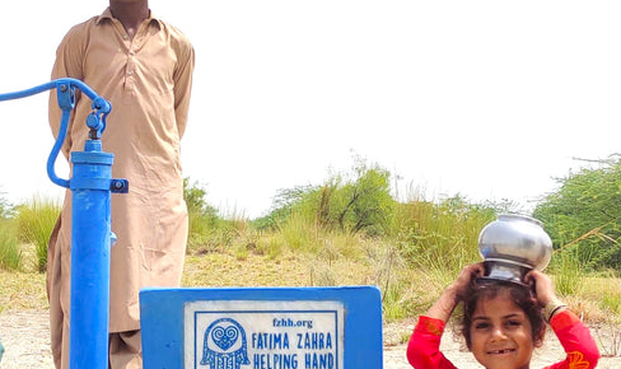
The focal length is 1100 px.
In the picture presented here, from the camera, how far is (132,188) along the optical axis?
399 centimetres

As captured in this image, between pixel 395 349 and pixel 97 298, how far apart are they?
5169 mm

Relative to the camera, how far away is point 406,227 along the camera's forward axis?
38.8 feet

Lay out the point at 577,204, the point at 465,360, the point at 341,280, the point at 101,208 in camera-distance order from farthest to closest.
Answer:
the point at 577,204, the point at 341,280, the point at 465,360, the point at 101,208

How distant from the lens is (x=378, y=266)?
10248 mm

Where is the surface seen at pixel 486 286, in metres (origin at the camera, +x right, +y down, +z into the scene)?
(0.44, 0.26, 2.86)

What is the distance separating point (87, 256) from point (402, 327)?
19.3 ft

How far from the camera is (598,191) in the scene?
13825 millimetres

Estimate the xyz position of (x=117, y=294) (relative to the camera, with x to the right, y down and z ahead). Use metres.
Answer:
(-0.70, 0.40, 3.96)

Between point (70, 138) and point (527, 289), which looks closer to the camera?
point (527, 289)

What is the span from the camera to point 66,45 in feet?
13.4

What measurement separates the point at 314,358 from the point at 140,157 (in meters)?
1.52

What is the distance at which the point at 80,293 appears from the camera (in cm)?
267

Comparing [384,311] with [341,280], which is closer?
[384,311]

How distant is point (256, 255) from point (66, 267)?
9003 millimetres

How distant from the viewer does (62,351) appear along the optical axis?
392 cm

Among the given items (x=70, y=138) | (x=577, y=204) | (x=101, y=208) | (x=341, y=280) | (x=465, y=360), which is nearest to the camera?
(x=101, y=208)

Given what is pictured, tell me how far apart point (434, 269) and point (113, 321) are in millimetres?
6735

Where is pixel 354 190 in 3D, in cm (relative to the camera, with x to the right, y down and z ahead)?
(56, 7, 1443)

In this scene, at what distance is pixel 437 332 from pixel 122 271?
1.46 meters

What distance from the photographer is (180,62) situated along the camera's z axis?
4288 mm

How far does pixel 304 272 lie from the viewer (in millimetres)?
11243

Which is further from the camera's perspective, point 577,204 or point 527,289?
point 577,204
